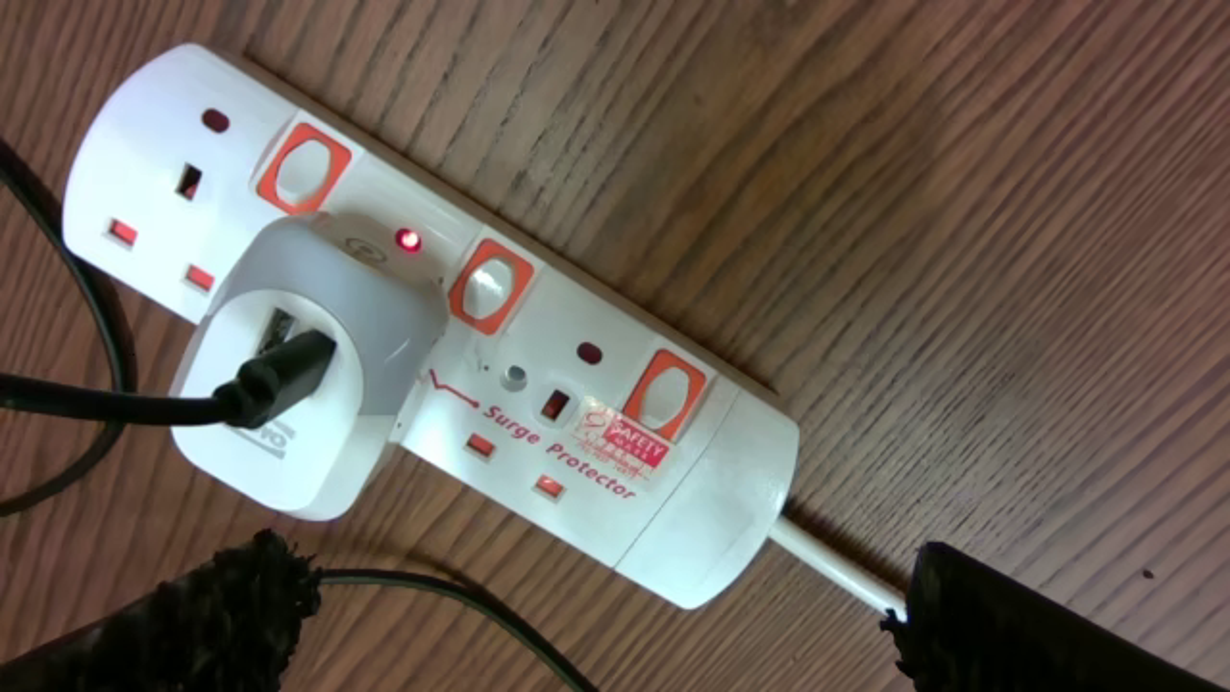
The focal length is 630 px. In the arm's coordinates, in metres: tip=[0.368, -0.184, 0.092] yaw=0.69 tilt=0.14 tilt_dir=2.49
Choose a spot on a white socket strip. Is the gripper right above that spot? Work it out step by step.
White socket strip: at (573, 410)
Where the gripper would land: (620, 396)
Error right in the image ≈ -0.012 m
Error up in the image ≈ -0.005 m
Image right, in the arm's axes = (cos(yaw), sin(yaw)) = (cos(0.69), sin(0.69)) = (0.771, 0.637)
Image up, in the arm's axes = (-sin(yaw), cos(yaw)) = (-0.637, 0.771)
Move = error right * image right + error up * image up = -0.012 * (0.771, 0.637) + (-0.005) * (-0.637, 0.771) = (-0.006, -0.011) m
Goal = tip + move = (0.368, -0.184) + (-0.006, -0.011) = (0.362, -0.195) m
Distance to move = sqrt((-0.006)^2 + (-0.011)^2) = 0.013 m
Lined up (within 0.02 m)? 0.013 < 0.02, so yes
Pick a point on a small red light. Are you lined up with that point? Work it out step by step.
Small red light: at (408, 237)
Where the gripper would land: (620, 396)
Error right in the image ≈ -0.054 m
Error up in the image ≈ 0.040 m
Image right, in the arm's axes = (cos(yaw), sin(yaw)) = (cos(0.69), sin(0.69)) = (0.771, 0.637)
Image up, in the arm's axes = (-sin(yaw), cos(yaw)) = (-0.637, 0.771)
Move = error right * image right + error up * image up = -0.054 * (0.771, 0.637) + 0.040 * (-0.637, 0.771) = (-0.067, -0.004) m
Goal = tip + move = (0.368, -0.184) + (-0.067, -0.004) = (0.301, -0.188) m
Distance to move = sqrt((-0.067)^2 + (-0.004)^2) = 0.067 m
Lined up (within 0.02 m)? 0.067 >= 0.02, so no
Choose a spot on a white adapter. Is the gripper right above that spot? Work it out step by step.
White adapter: at (300, 462)
Where the gripper would land: (620, 396)
Error right in the image ≈ -0.071 m
Error up in the image ≈ -0.005 m
Image right, in the arm's axes = (cos(yaw), sin(yaw)) = (cos(0.69), sin(0.69)) = (0.771, 0.637)
Image up, in the arm's axes = (-sin(yaw), cos(yaw)) = (-0.637, 0.771)
Move = error right * image right + error up * image up = -0.071 * (0.771, 0.637) + (-0.005) * (-0.637, 0.771) = (-0.052, -0.049) m
Goal = tip + move = (0.368, -0.184) + (-0.052, -0.049) = (0.316, -0.233) m
Distance to move = sqrt((-0.052)^2 + (-0.049)^2) = 0.071 m
Lined up (within 0.02 m)? 0.071 >= 0.02, so no
